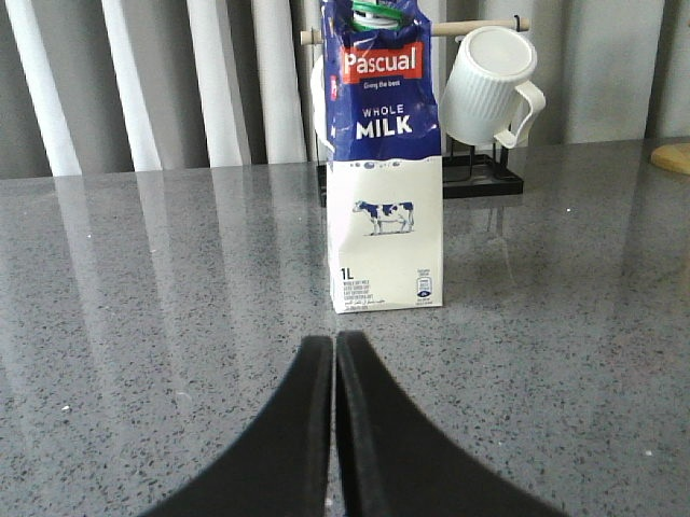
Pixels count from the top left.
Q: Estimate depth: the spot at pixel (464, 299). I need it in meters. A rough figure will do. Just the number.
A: 0.37
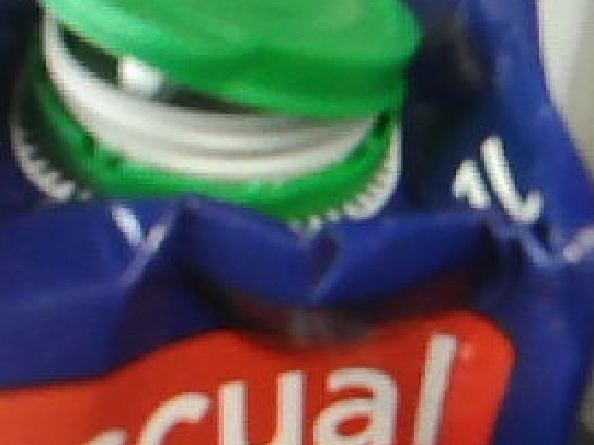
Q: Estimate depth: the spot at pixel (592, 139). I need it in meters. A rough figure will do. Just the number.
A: 0.52
